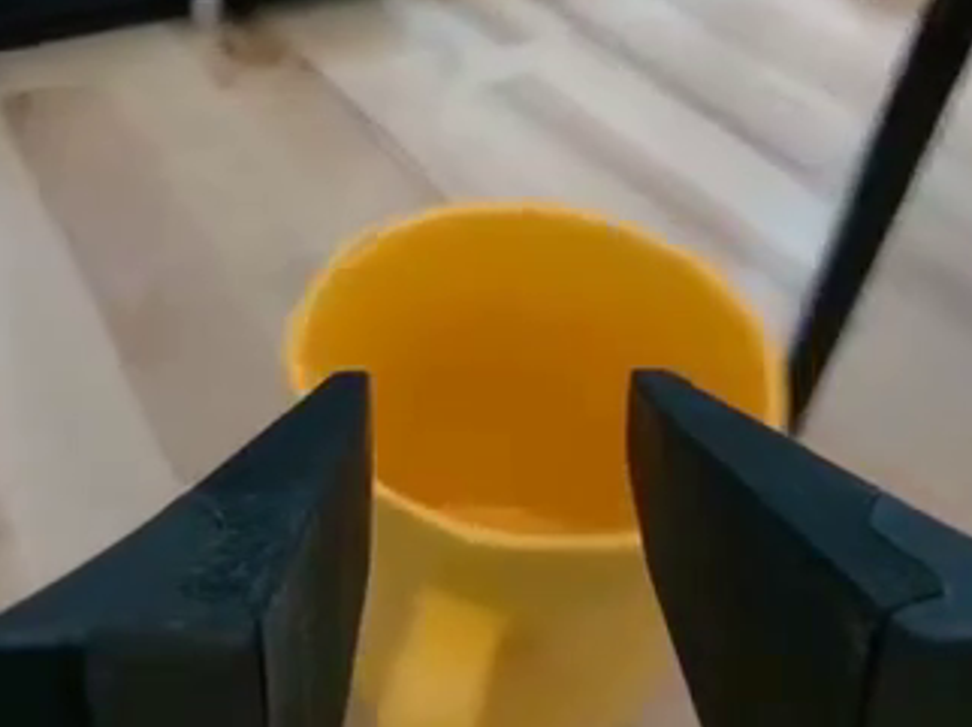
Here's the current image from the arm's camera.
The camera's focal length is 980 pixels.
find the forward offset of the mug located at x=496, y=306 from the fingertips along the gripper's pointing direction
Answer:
10.8 centimeters ahead.
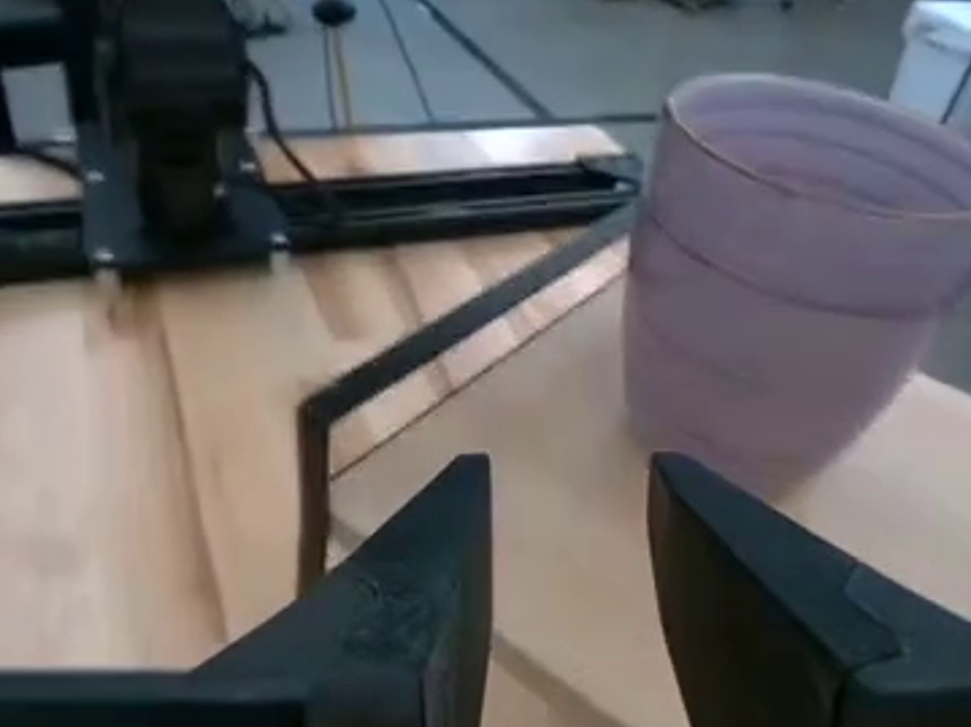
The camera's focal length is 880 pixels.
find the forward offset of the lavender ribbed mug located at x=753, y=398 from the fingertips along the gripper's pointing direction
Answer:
11.7 centimeters ahead.
